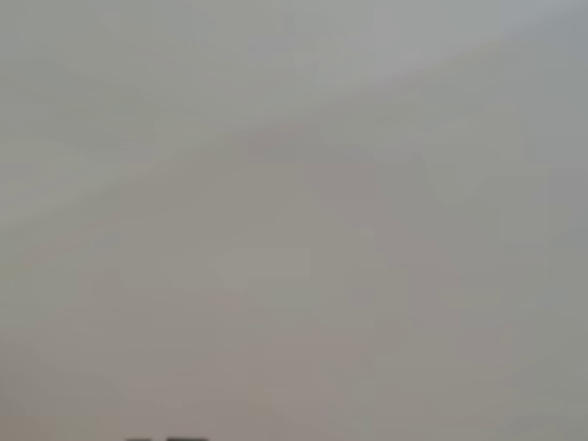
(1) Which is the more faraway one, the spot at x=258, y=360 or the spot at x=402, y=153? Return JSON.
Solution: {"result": "spot at x=258, y=360"}
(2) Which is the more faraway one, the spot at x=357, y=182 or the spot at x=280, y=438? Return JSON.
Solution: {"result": "spot at x=280, y=438"}
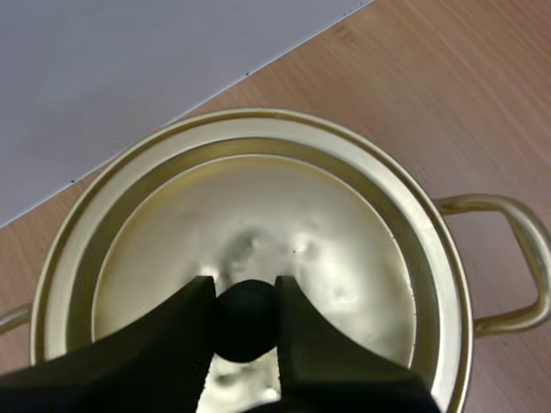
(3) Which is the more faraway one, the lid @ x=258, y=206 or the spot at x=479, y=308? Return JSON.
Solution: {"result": "spot at x=479, y=308"}
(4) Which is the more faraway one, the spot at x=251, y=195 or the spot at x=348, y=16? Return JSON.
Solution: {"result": "spot at x=348, y=16"}
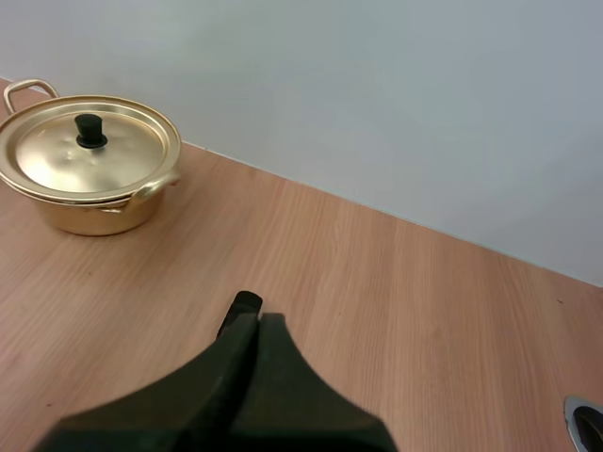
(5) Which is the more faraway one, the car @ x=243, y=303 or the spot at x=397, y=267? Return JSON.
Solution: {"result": "spot at x=397, y=267"}
